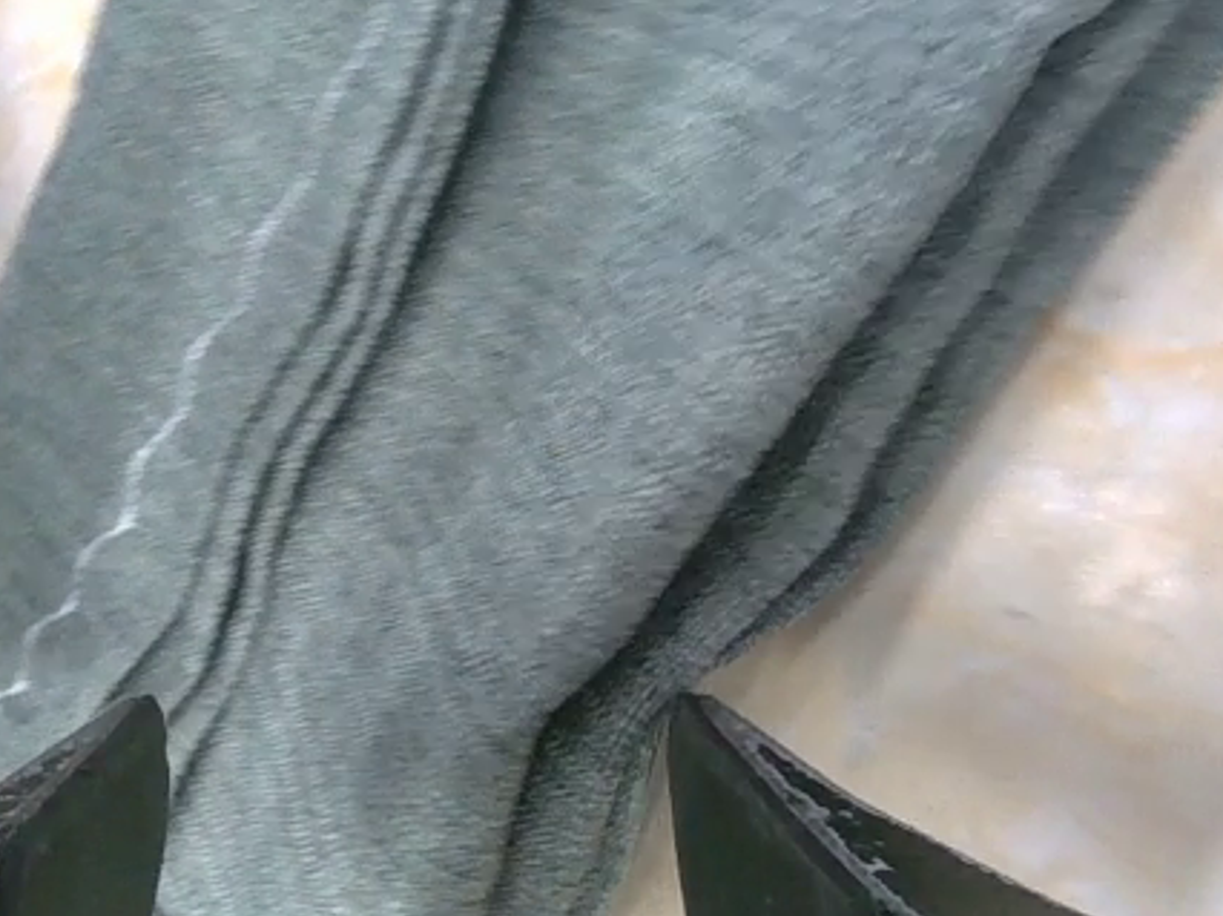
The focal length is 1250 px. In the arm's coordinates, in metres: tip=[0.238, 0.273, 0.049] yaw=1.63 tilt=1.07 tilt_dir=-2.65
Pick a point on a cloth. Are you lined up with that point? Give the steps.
Cloth: pixel (598, 170)
Spot straight below the gripper: (516, 712)
Offset right in the picture ~ 0.010 m
Offset up in the picture ~ 0.073 m
Picture right, in the arm's axes = (cos(yaw), sin(yaw)) = (cos(1.63), sin(1.63)) = (-0.059, 0.998)
Picture up, in the arm's axes = (-sin(yaw), cos(yaw)) = (-0.998, -0.059)
Move = offset right * picture right + offset up * picture up = 0.010 * (-0.059, 0.998) + 0.073 * (-0.998, -0.059) = (-0.073, 0.006) m
Goal = tip + move = (0.238, 0.273) + (-0.073, 0.006) = (0.165, 0.279) m
Length of the move = sqrt((-0.073)**2 + 0.006**2) = 0.073 m
Lined up (within 0.02 m)? 0.073 >= 0.02, so no
